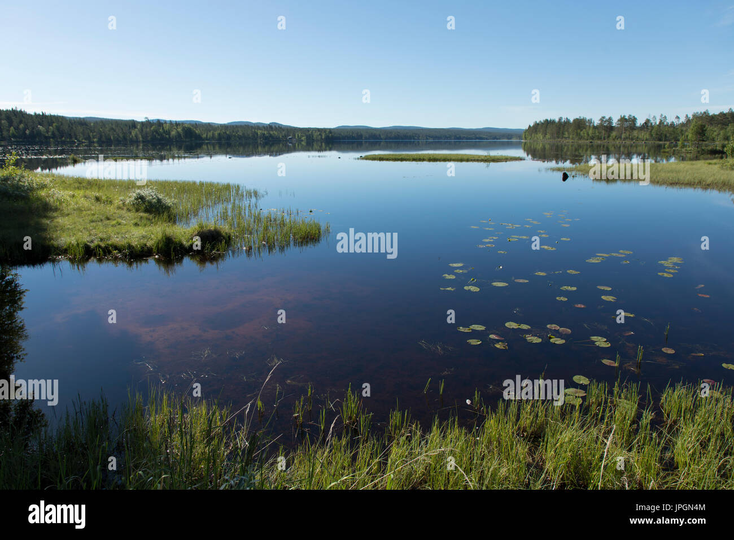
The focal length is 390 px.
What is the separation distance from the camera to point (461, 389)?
6969 mm

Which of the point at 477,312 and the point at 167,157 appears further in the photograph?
the point at 167,157

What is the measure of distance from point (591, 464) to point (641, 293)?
823 cm

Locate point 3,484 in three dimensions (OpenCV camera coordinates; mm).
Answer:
(-3620, 2141, 3922)

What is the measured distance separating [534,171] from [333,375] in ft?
146

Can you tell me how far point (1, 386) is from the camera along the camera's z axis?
686 centimetres

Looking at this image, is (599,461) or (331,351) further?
(331,351)

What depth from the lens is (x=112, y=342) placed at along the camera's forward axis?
8.56 m

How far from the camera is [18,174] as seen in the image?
20.6 m

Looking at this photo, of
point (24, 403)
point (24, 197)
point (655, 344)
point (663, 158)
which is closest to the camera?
point (24, 403)

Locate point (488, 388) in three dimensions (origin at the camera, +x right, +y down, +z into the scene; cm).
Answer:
(215, 210, 697)

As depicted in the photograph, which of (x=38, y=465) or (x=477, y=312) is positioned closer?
(x=38, y=465)

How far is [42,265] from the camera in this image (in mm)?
13969

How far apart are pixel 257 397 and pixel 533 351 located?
5541 millimetres

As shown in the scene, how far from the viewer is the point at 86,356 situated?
8.05m

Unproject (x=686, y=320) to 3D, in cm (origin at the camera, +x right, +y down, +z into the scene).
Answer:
(767, 121, 945)

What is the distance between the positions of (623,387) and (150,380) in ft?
27.5

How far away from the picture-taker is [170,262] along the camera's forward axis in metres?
14.7

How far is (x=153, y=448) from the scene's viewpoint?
16.2 ft

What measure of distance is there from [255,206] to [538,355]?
1951 cm

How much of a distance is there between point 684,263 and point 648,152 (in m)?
82.9

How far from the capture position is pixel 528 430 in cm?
584

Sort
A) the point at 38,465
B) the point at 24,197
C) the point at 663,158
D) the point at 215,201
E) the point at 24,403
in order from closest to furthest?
1. the point at 38,465
2. the point at 24,403
3. the point at 24,197
4. the point at 215,201
5. the point at 663,158
